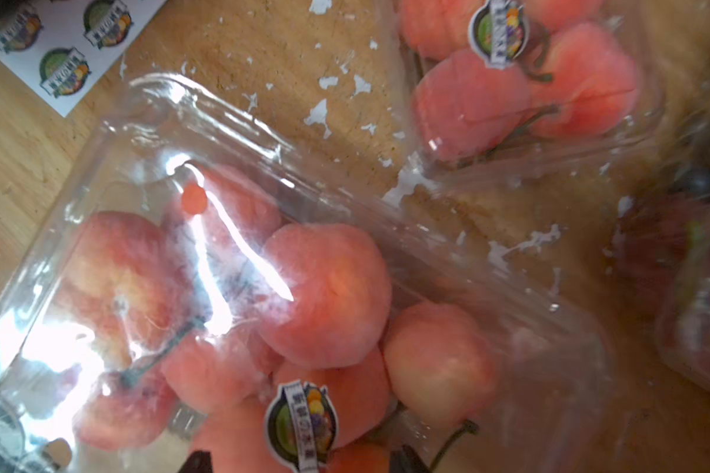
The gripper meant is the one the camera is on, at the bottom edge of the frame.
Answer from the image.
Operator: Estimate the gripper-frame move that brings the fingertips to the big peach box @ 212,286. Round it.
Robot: Left by 3 cm / up by 3 cm / forward by 4 cm.
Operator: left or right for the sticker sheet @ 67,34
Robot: Left.
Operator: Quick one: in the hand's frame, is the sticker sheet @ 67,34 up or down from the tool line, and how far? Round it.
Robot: Up by 9 cm.
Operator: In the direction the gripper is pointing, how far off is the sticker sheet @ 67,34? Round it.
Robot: Approximately 15 cm.
